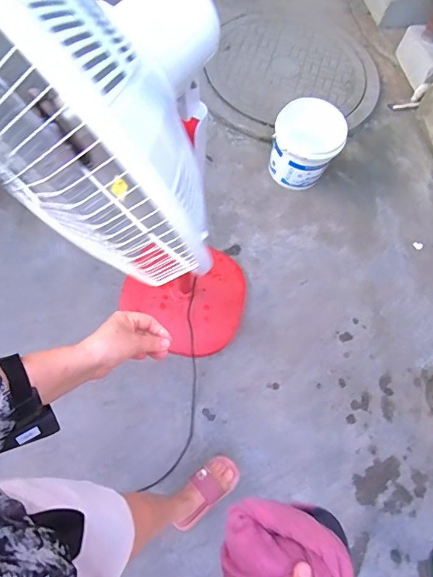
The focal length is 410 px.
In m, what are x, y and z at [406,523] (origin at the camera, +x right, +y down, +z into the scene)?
(0.563, 0.697, 1.203)

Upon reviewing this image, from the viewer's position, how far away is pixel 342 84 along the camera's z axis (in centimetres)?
185.2

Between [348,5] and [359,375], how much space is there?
1939 millimetres

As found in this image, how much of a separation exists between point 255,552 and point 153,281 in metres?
0.322

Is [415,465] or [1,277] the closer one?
[415,465]

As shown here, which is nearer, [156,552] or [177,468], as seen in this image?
[156,552]

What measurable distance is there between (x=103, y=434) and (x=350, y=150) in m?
1.497

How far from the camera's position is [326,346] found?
1.408 metres

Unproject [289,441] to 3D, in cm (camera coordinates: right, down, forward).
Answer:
(22.9, 47.8, 126.5)

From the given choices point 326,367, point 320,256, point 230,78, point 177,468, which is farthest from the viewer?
point 230,78

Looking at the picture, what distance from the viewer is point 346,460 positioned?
1.266m

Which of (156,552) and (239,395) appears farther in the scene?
(239,395)

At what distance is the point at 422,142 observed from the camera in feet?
5.938

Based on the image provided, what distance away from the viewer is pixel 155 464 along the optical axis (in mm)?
1209

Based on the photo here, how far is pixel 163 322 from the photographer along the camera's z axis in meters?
1.365

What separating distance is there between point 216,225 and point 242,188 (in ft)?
0.759

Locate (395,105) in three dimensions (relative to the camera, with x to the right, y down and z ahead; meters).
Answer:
(0.814, -0.829, 1.855)

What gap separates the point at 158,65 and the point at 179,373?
3.252 ft

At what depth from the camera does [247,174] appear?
1722 mm

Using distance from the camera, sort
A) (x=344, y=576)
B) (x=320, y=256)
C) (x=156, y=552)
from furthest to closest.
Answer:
1. (x=320, y=256)
2. (x=156, y=552)
3. (x=344, y=576)

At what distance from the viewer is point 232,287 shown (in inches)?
56.02

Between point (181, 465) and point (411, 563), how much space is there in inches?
27.90

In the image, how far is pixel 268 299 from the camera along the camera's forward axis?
1466 millimetres
